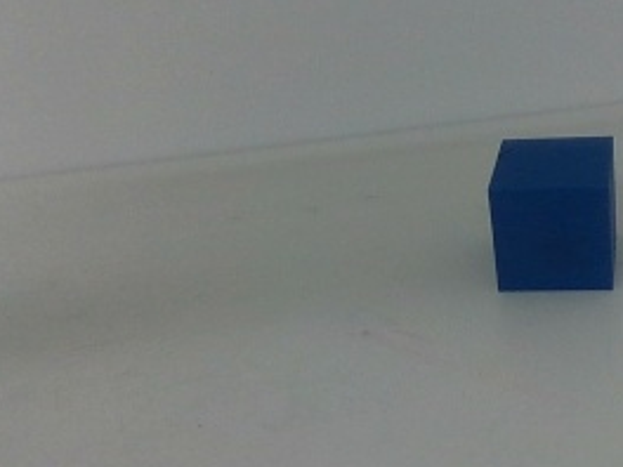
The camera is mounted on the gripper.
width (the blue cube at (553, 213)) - 0.050 metres
